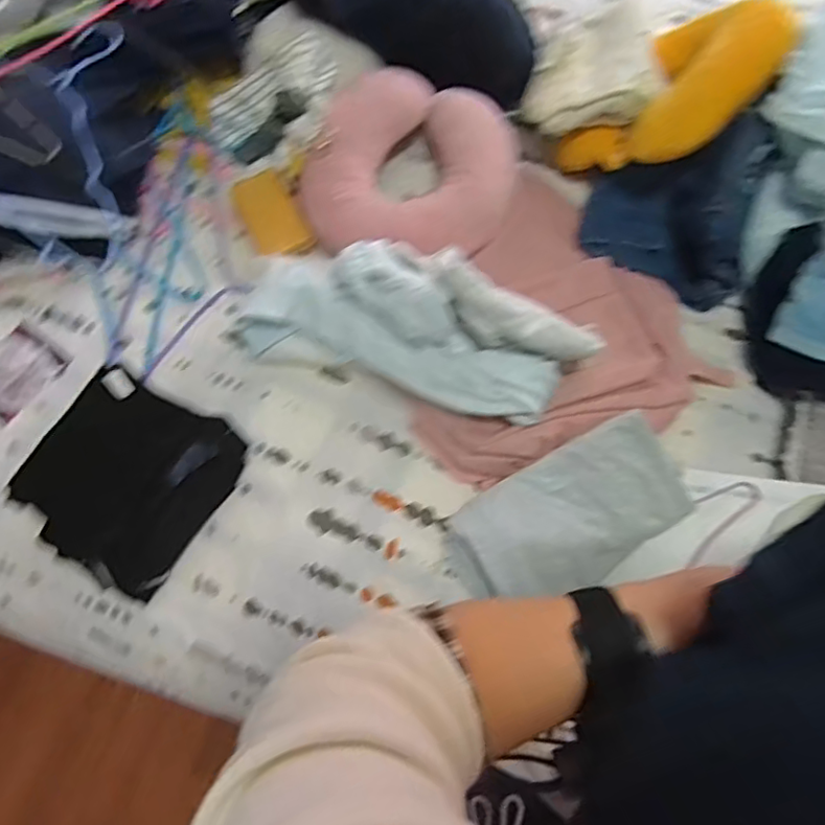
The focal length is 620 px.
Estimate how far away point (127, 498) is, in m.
0.630
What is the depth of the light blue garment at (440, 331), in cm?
72.4
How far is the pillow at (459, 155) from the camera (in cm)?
80.6
